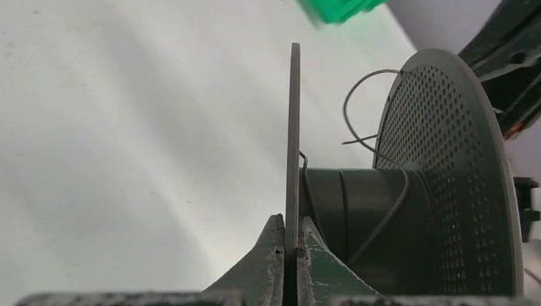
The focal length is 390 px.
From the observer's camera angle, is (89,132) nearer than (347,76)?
Yes

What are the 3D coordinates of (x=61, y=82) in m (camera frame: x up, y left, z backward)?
(0.070, 0.207, -0.407)

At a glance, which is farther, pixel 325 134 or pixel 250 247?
pixel 325 134

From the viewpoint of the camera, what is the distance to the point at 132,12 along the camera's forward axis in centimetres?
47.9

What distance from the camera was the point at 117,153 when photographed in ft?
1.335

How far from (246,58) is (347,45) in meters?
0.203

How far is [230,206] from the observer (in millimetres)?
444

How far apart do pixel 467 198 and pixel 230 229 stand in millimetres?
330

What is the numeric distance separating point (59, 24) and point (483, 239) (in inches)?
17.82

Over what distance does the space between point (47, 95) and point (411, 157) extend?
0.358 meters

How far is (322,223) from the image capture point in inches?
6.46

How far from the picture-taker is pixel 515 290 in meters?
0.102

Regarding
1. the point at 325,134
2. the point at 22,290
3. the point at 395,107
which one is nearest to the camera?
the point at 395,107

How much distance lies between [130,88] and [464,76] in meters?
0.375

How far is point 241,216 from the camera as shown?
44.6cm

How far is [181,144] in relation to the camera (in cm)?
44.4

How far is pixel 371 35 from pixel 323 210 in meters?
0.599

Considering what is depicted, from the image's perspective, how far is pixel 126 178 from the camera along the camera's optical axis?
1.316 feet

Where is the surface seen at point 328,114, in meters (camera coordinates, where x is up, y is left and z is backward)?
(0.056, -0.086, -0.573)

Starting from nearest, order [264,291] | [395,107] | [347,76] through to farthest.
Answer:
[264,291] → [395,107] → [347,76]

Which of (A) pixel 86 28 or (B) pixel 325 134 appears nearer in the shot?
(A) pixel 86 28

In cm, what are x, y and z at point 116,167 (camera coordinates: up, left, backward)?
(-1.5, 15.3, -40.1)

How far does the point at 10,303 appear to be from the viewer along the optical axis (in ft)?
1.046
